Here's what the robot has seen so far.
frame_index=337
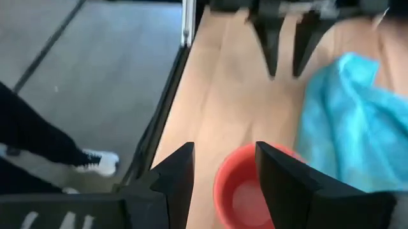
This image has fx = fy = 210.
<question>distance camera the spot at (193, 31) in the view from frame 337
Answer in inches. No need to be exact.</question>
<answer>15 inches.</answer>
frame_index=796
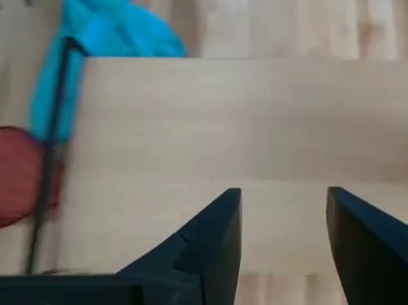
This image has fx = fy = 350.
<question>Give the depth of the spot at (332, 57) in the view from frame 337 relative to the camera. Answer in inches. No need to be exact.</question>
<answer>13 inches.</answer>
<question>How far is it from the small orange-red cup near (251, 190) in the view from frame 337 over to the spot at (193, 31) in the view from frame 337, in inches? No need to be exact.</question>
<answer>12 inches.</answer>
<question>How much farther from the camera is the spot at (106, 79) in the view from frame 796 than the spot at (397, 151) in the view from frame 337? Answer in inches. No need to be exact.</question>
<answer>4 inches.</answer>
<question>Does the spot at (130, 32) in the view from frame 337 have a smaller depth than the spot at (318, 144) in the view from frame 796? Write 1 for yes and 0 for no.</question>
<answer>0</answer>
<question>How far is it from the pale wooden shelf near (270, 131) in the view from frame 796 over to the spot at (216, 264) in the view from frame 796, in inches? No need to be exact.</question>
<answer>10 inches.</answer>
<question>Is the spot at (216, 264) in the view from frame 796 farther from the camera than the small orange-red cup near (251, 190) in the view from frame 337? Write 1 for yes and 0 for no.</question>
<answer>0</answer>
